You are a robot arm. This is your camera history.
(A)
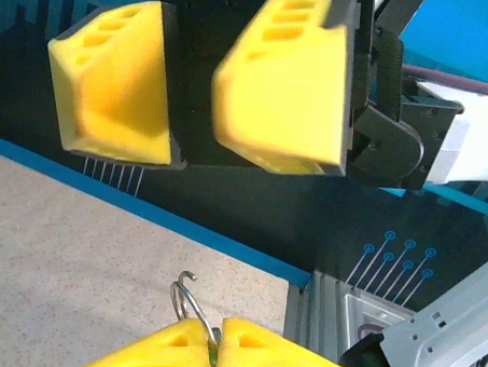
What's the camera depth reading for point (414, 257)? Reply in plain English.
The z-distance from the camera to point (414, 257) is 74.5 cm.

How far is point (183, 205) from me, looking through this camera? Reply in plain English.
Point (183, 205) is at a depth of 78.2 cm.

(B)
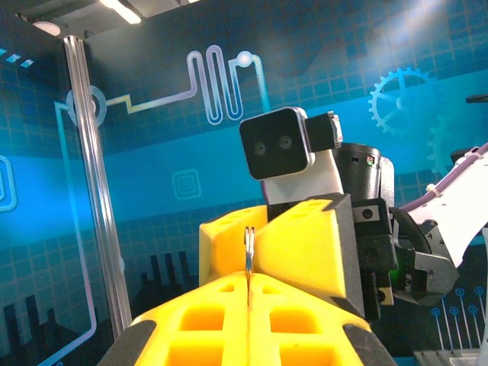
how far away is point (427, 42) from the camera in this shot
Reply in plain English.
The estimated depth of point (427, 42) from the camera is 64.5 cm.

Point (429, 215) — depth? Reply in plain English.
From where the picture was taken, point (429, 215) is about 30.6 cm away.

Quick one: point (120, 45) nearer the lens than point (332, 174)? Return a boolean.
false

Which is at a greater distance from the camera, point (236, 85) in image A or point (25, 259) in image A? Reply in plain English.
As for point (236, 85) in image A and point (25, 259) in image A, the farther away is point (25, 259) in image A.

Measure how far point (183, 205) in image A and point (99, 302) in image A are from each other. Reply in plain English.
The distance from point (183, 205) in image A to point (99, 302) in image A is 27.9 cm.

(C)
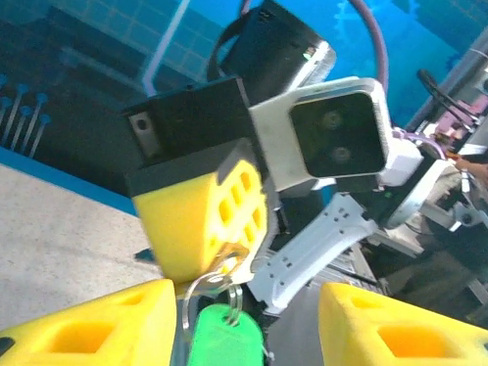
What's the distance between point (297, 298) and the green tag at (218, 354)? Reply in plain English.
The green tag at (218, 354) lies at a distance from point (297, 298) of about 78.1 cm.

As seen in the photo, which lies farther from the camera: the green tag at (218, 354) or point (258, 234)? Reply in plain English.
When the green tag at (218, 354) and point (258, 234) are compared by camera distance, the farther is point (258, 234).

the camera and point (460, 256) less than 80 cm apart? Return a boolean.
false

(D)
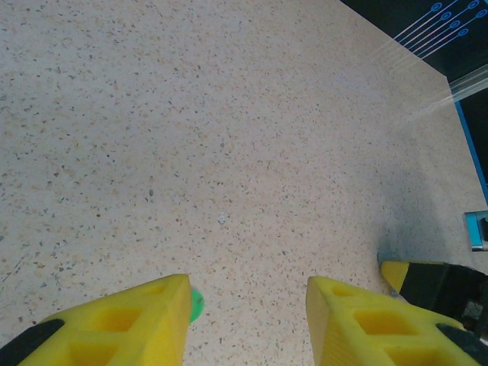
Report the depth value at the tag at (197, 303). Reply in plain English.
From the lens, the tag at (197, 303) is about 22.0 cm away.

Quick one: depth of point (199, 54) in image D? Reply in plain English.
The depth of point (199, 54) in image D is 30.2 cm.

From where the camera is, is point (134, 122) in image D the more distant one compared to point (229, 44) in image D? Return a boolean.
false

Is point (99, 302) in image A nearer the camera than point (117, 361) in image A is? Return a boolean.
false

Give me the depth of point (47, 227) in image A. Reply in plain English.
Point (47, 227) in image A appears at a camera distance of 62.3 cm.

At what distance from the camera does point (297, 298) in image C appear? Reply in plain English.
Along the camera's viewing axis, point (297, 298) in image C is 85.9 cm out.

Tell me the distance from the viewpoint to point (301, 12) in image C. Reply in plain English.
The range from the camera to point (301, 12) in image C is 65.6 cm.

